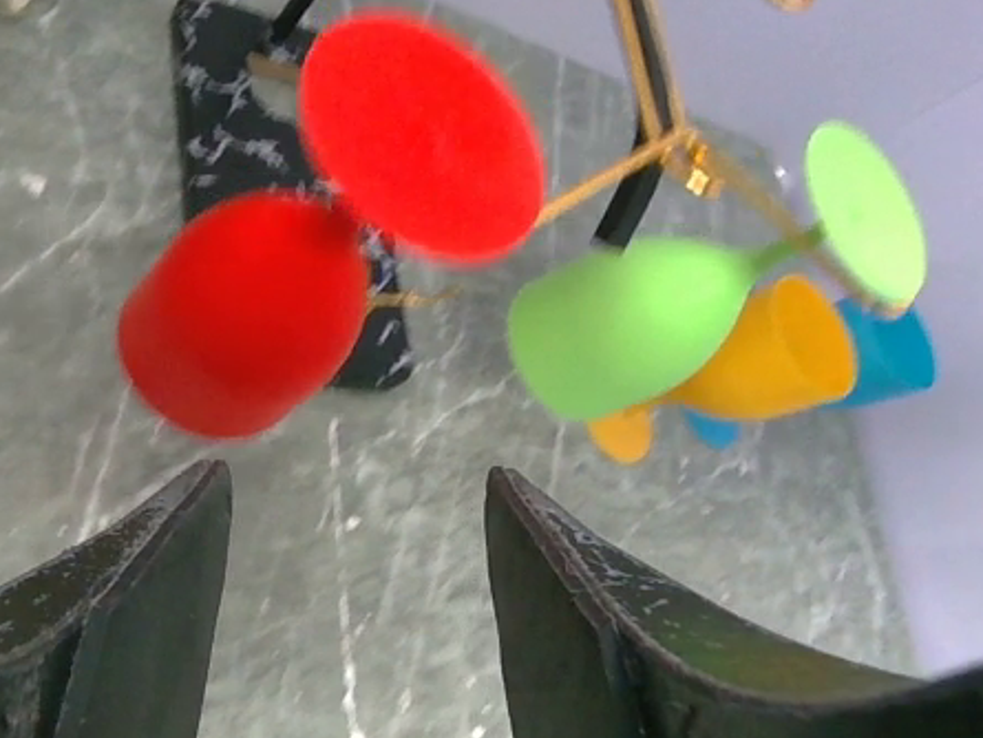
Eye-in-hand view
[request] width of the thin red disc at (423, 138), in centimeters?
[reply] ~7.3 cm
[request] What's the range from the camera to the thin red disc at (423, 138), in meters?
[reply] ~0.227 m
